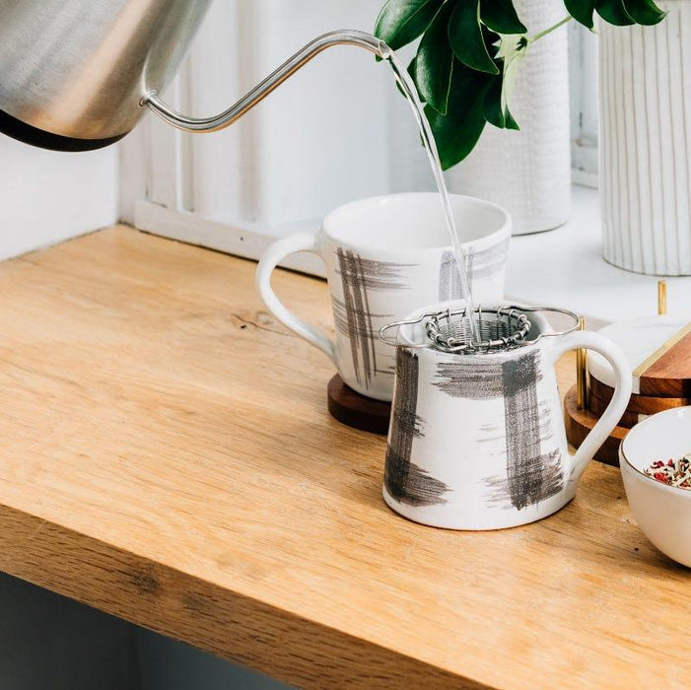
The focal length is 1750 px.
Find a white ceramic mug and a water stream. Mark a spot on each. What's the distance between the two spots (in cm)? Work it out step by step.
White ceramic mug: at (389, 274), depth ≈ 94.5 cm
Water stream: at (439, 179), depth ≈ 91.1 cm
Offset across the image ≈ 5.4 cm
Depth offset = 94.5 - 91.1 = 3.4 cm
Distance = √(offset across the image² + depth offset²) = √(5.4² + 3.4²) = 6.4 cm
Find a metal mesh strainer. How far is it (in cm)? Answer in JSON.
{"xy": [488, 329], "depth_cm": 92.3}
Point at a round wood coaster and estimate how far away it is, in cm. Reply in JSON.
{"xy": [638, 399], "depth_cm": 93.0}
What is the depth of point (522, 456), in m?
0.871
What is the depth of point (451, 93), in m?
1.008
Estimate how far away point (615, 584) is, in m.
0.843
